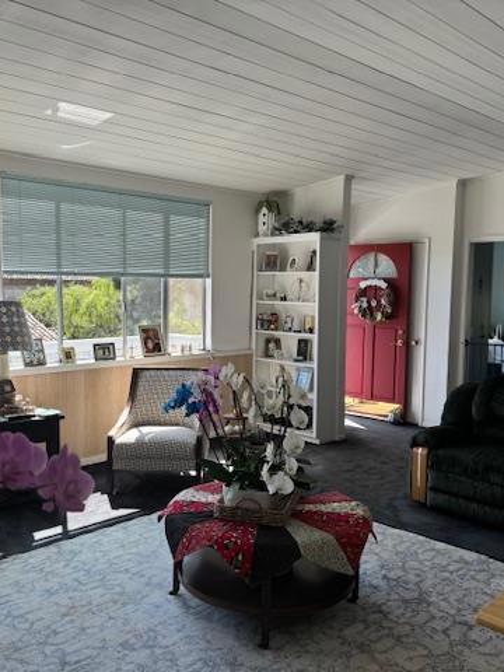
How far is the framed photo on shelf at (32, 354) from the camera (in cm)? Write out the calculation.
Opposite edges: (34, 338), (34, 367)
True size ~ 21.9 cm
Size in the image = 367 - 338 = 29 px
Focal length ~ 630 px
Distance from the camera = focal length * true size / size in the image = 630 * 21.9 / 29 = 475.8 cm
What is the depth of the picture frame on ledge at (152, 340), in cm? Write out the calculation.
Opposite edges: (148, 324), (154, 355)
True size ~ 28.4 cm
Size in the image = sqrt((154 - 148)**2 + (355 - 324)**2) = 32 px
Distance from the camera = focal length * true size / size in the image = 630 * 28.4 / 32 = 559.1 cm
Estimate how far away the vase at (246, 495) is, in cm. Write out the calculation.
Opposite edges: (221, 495), (271, 498)
True size ~ 22.5 cm
Size in the image = sqrt((271 - 221)**2 + (498 - 495)**2) = 50 px
Distance from the camera = focal length * true size / size in the image = 630 * 22.5 / 50 = 283.5 cm
